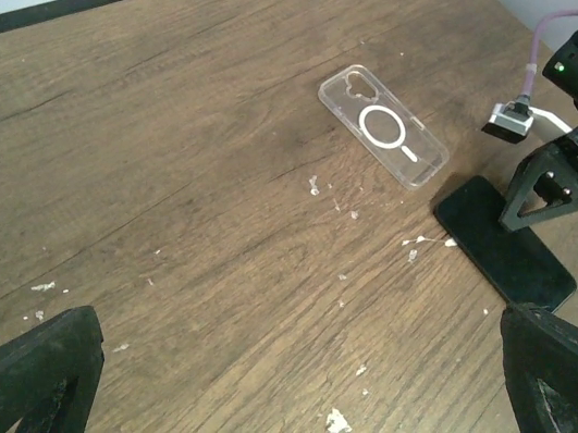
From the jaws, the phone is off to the right as seen in the photo.
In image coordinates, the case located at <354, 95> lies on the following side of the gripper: right.
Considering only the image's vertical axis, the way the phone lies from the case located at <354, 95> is down.
